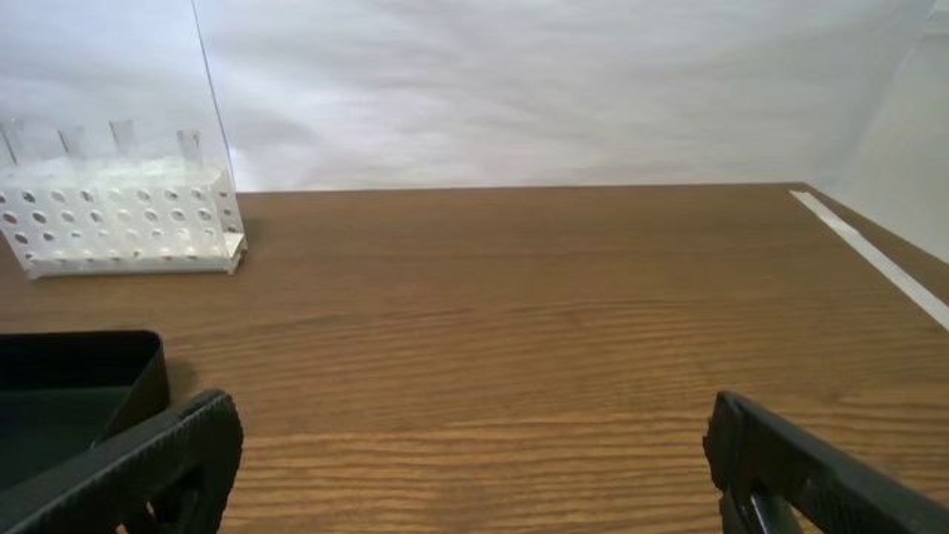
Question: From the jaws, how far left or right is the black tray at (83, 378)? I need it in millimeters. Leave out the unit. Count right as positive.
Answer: -270

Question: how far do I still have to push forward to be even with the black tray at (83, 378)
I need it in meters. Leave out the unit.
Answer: 0.141

